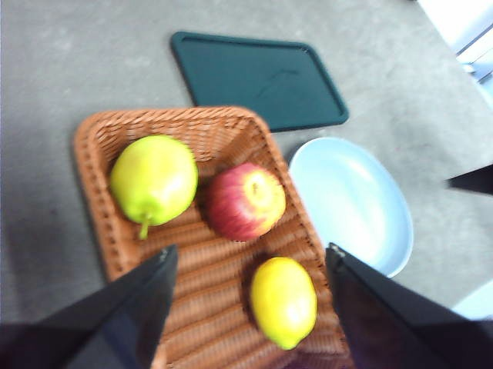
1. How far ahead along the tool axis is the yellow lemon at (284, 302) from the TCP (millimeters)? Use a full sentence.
The yellow lemon at (284, 302) lies ahead of the gripper tips, along the gripper axis, by 130 mm.
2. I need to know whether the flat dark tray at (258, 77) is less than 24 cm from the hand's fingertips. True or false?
False.
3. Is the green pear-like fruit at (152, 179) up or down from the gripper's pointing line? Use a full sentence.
In the gripper's own frame, the vertical direction toward the green pear-like fruit at (152, 179) is down.
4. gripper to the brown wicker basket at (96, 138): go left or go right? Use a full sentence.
Relative to the gripper, the brown wicker basket at (96, 138) is on the left.
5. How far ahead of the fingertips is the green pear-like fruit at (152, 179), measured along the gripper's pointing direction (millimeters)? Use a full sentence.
Moving straight along its axis, the tool tip reaches the level of the green pear-like fruit at (152, 179) after 146 mm.
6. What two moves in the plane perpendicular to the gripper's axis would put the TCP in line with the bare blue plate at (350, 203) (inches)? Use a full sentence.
The in-plane displacement from the gripper axis to the bare blue plate at (350, 203) amounts to 5.4 in right and 4.9 in down.
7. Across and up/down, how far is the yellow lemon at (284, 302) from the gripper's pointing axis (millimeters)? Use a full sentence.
The alignment correction needed for the yellow lemon at (284, 302) in the tool frame is 27 mm right and 127 mm down.
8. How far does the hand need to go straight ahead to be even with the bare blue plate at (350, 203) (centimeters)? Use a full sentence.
Counting only the direction the gripper points, the bare blue plate at (350, 203) is ahead of the jaw tips by 33.5 cm.
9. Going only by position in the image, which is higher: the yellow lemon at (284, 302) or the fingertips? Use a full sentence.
In the image, the fingertips appear higher than the yellow lemon at (284, 302).
